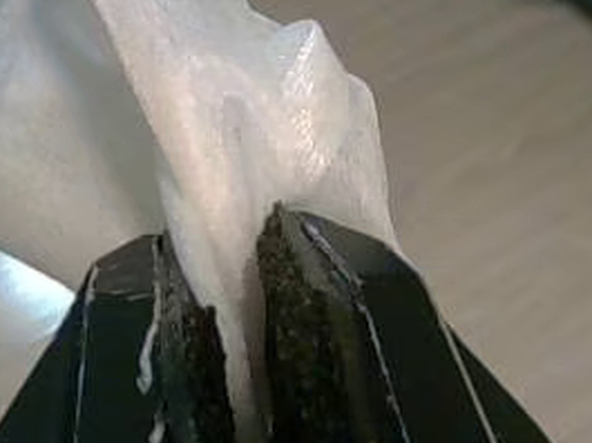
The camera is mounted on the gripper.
<question>Give me the depth of the spot at (81, 316).</question>
<answer>0.077 m.</answer>
<question>Distance between the spot at (217, 341) and the spot at (575, 121) please</question>
<answer>0.931 m.</answer>
<question>Determine the distance from the spot at (253, 421) to the spot at (48, 368).</question>
<answer>0.019 m.</answer>
<question>Please estimate how far the spot at (81, 316) lies from the spot at (271, 191).</question>
<answer>0.030 m.</answer>
<question>Assess if the spot at (575, 121) is at a larger distance from the camera than the spot at (260, 305). Answer yes or no.</question>
<answer>Yes.</answer>
